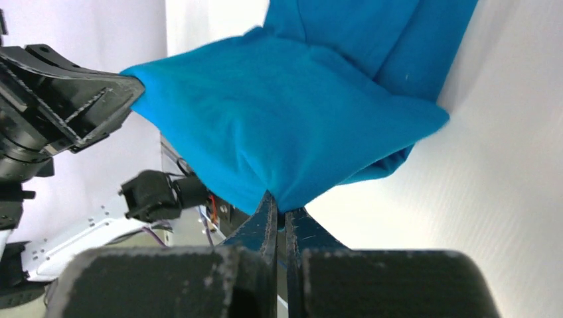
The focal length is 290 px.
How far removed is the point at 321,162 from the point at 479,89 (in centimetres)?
13.5

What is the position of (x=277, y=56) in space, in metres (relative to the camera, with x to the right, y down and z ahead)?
(-0.007, -0.103, 0.282)

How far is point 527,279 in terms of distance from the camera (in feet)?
0.637

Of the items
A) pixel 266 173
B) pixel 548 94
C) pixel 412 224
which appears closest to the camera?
pixel 266 173

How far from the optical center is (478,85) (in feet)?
0.648

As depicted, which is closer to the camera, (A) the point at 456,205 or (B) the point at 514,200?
(B) the point at 514,200

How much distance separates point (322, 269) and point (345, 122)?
17.0 cm

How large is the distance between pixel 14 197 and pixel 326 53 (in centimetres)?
37.1

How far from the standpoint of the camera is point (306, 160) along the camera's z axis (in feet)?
0.501

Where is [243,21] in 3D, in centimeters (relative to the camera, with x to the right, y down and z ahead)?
(-5.7, -19.9, 40.6)

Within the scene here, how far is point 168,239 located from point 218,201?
311 millimetres

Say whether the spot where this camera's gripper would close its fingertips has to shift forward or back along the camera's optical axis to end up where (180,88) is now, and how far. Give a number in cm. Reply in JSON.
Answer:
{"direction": "forward", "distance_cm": 7.6}

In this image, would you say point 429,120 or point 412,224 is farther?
point 412,224

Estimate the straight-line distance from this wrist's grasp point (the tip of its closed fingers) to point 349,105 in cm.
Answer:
10.0

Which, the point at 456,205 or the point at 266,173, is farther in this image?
the point at 456,205

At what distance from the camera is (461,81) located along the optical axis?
20.6 cm

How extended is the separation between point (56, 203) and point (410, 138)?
2.726 feet

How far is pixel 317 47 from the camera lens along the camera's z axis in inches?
11.14

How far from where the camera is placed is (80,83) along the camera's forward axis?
0.842ft

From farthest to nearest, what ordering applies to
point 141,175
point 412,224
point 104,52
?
1. point 104,52
2. point 141,175
3. point 412,224

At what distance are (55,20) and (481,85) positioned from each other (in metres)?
0.761

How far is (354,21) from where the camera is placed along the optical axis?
256 mm

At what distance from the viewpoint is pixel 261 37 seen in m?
0.327

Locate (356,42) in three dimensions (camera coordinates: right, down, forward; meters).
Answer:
(0.065, -0.107, 0.256)

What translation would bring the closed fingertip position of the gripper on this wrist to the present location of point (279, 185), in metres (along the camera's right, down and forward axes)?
(-0.002, -0.005, -0.017)

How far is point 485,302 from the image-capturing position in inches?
1.21

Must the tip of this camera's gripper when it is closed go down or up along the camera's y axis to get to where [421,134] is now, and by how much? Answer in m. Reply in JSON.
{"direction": "up", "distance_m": 0.035}
